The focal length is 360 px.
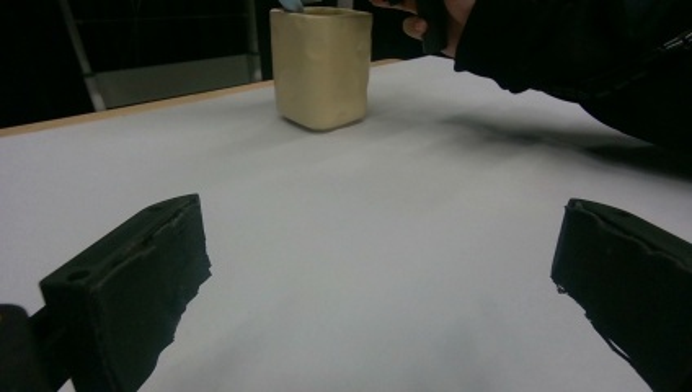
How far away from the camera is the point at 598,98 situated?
1.001 ft

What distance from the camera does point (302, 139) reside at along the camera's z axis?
356 mm

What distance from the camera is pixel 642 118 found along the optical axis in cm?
30.0

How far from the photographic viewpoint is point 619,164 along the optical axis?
33.3cm

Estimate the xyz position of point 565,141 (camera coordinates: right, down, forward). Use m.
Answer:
(0.233, -0.059, 0.375)

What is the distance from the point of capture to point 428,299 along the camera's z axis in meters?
0.185

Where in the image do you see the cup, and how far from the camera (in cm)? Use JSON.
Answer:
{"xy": [322, 67], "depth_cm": 33.5}

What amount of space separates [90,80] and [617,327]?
1849mm

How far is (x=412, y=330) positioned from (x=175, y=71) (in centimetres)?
190.6

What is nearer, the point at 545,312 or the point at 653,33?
the point at 545,312

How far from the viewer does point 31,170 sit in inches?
11.23

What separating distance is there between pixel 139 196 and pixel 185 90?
1.762 metres

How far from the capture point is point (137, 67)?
1608 mm

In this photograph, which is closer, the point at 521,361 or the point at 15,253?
the point at 521,361

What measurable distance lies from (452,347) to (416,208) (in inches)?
4.46

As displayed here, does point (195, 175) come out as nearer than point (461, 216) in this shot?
No

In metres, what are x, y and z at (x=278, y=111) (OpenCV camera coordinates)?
(-0.075, -0.093, 0.391)

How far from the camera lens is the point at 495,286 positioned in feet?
0.638
